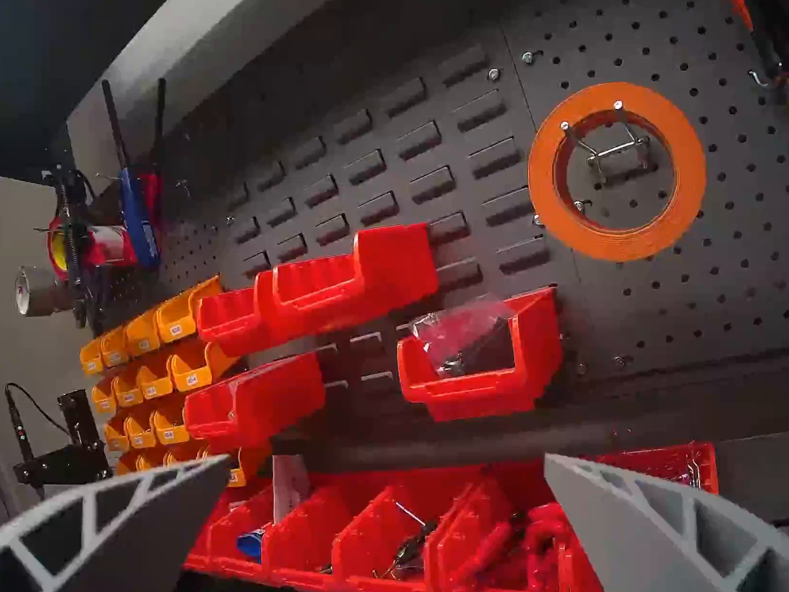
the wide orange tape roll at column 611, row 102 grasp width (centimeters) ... 11.0
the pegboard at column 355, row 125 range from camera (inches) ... 21.0
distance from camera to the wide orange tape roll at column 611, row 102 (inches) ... 11.1
